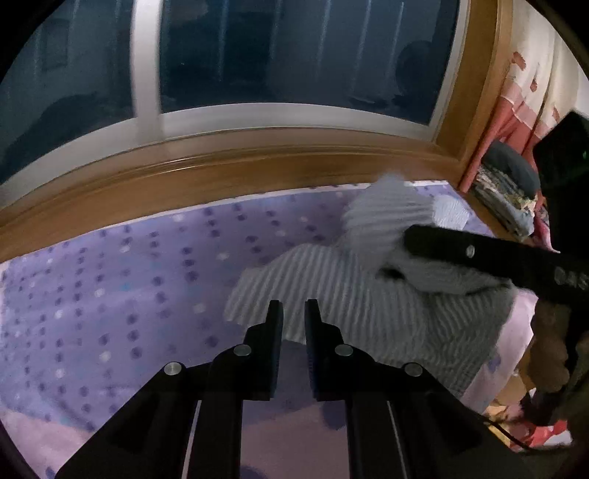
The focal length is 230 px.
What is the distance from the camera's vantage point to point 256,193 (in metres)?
0.347

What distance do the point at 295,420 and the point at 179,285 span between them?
179 mm

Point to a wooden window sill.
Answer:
(221, 173)

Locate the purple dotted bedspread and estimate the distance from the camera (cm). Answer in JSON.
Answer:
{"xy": [110, 295], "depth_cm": 19.3}

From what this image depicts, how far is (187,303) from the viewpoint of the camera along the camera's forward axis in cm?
21.2

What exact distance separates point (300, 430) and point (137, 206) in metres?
0.349

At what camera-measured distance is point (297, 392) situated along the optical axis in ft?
0.558

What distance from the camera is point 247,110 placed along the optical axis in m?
0.344

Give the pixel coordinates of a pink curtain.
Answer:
(515, 111)

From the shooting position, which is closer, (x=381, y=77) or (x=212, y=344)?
(x=212, y=344)

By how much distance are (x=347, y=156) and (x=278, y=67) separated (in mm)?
206

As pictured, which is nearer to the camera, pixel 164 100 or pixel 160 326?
pixel 160 326

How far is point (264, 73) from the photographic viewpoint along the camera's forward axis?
305 millimetres

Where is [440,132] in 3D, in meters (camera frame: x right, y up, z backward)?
(0.426, 0.334, -0.494)

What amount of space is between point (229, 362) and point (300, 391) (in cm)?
13.3

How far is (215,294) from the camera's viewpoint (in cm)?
22.5

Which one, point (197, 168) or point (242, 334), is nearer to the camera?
point (242, 334)

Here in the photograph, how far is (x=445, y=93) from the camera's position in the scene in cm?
40.3

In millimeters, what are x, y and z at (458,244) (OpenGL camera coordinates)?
(99, 2, -111)

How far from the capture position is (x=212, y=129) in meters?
0.339

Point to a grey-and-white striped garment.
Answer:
(368, 295)
